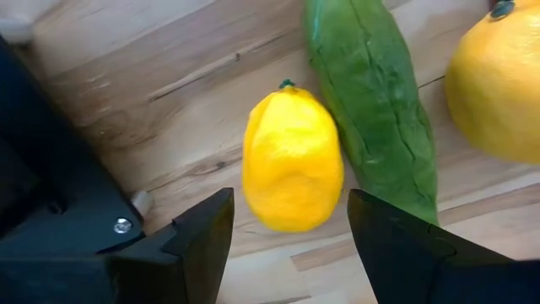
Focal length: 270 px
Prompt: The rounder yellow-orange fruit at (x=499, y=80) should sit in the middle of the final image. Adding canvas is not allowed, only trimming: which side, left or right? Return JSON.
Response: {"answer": "left"}

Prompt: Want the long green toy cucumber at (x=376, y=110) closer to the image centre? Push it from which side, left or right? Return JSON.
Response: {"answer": "right"}

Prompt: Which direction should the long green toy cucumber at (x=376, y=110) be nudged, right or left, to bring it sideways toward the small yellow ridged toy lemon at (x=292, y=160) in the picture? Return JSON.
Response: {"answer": "left"}

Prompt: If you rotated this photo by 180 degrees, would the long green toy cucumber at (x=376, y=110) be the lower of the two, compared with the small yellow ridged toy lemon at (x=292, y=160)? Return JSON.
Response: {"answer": "yes"}

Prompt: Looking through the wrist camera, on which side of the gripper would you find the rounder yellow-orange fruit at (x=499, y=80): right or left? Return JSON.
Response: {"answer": "right"}

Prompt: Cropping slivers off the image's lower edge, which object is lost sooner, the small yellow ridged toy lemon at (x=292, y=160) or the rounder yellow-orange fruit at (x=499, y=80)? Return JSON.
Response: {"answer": "the small yellow ridged toy lemon"}

